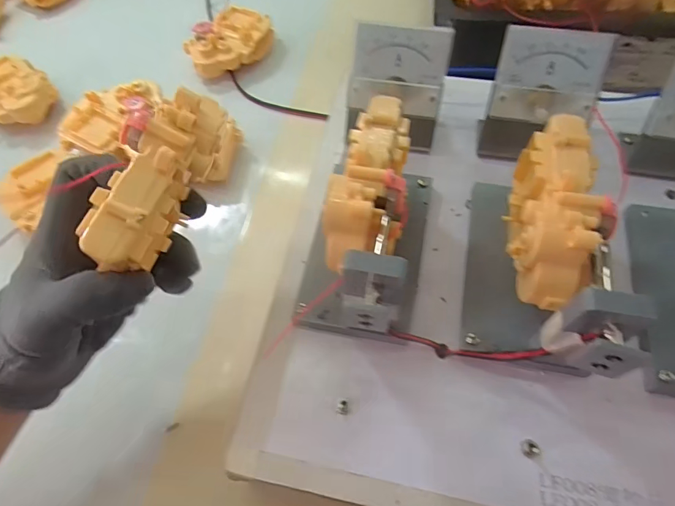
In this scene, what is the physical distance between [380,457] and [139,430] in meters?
0.18

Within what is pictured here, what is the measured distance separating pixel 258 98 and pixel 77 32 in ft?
0.89

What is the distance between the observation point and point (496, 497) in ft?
0.68

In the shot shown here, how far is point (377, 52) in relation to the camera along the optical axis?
28.8 cm

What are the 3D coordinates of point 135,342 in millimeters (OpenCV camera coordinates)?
(-150, 66, 319)

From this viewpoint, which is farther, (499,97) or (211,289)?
(211,289)

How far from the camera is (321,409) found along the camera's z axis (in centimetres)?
23.7

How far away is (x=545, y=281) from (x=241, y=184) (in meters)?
0.29

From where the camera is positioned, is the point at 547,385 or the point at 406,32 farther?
the point at 406,32

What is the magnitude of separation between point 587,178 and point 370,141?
0.352ft

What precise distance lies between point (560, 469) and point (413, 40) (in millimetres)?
263

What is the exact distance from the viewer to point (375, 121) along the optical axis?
0.23 m

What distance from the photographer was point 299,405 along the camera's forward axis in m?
0.24

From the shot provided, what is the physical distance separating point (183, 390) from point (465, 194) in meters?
0.25

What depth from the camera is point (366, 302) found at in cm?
18.6

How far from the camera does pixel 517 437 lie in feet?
0.73

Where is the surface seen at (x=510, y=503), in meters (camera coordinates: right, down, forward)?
(0.084, 0.121, 0.207)

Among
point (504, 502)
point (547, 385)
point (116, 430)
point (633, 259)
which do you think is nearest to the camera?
point (504, 502)

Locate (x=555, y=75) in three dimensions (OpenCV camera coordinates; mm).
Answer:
(140, -114, 277)

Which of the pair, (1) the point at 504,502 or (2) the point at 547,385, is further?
(2) the point at 547,385

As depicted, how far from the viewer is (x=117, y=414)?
0.30m

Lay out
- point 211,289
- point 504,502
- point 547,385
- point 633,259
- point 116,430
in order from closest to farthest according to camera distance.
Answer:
point 504,502 → point 547,385 → point 633,259 → point 116,430 → point 211,289

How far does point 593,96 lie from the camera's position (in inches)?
10.78
